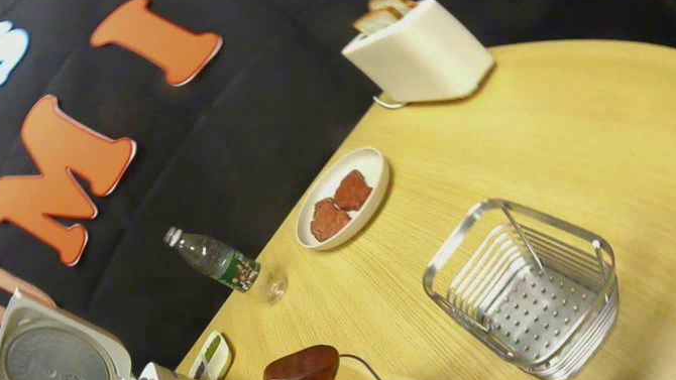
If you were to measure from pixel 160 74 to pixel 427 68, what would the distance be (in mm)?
534

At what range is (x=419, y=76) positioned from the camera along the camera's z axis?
447mm

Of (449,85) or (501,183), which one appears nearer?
(501,183)

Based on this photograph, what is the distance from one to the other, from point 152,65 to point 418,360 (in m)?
0.76

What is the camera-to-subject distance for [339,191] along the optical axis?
0.56m

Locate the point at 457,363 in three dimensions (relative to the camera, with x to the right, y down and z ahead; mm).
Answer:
(103, 151, 213)

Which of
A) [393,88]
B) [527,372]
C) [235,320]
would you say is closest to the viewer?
[527,372]

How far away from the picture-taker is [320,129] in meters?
0.76

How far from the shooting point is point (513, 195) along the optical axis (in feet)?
0.95

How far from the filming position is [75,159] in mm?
533

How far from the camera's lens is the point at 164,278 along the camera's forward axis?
0.66m

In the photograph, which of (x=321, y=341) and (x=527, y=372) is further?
(x=321, y=341)

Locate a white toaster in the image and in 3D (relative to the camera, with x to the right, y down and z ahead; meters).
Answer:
(417, 50), at (0.112, -0.218, 0.395)

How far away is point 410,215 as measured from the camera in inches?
15.69

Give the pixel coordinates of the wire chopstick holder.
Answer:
(523, 287)

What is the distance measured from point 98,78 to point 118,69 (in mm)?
51

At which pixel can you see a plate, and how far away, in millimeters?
(362, 176), 539 millimeters

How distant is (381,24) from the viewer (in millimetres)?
421

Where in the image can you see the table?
(602, 137)

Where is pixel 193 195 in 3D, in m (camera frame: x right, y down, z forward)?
(-0.317, 0.005, 0.663)

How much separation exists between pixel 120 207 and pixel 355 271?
0.54 metres
